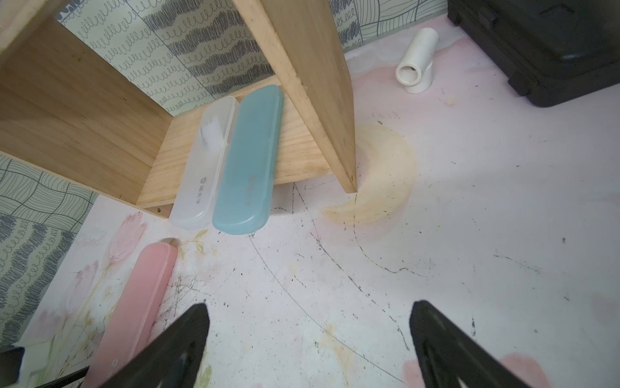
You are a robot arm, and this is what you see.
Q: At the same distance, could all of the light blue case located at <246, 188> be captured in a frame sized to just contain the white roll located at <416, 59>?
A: No
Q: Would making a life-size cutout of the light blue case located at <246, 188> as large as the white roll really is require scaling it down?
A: Yes
